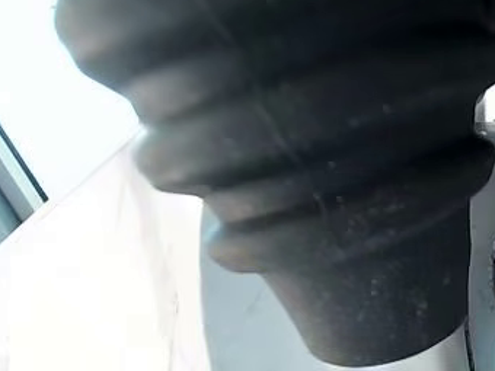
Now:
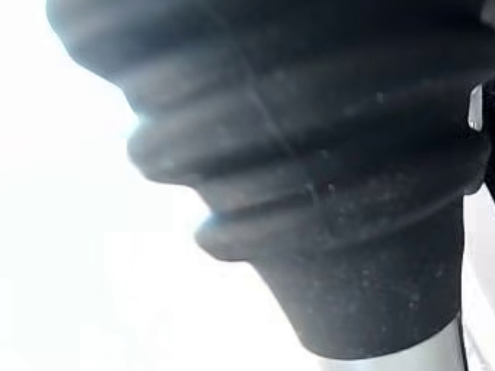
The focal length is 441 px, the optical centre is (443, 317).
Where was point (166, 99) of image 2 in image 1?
on the gripper
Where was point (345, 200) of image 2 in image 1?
on the gripper
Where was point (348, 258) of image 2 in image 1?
on the gripper
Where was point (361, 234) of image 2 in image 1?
on the gripper
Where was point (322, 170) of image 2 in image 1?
on the gripper
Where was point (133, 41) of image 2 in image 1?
on the gripper
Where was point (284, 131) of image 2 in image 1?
on the gripper
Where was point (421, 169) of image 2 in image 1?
on the gripper
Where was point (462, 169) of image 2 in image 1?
on the gripper
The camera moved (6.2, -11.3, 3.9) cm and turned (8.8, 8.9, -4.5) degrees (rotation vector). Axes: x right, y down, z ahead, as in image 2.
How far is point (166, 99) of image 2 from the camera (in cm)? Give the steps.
In image 1: it moves with the camera, so can't triangulate
Estimated depth ≈ 4.4 cm
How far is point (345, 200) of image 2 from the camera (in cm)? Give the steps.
In image 1: it moves with the camera, so can't triangulate
Estimated depth ≈ 4.5 cm
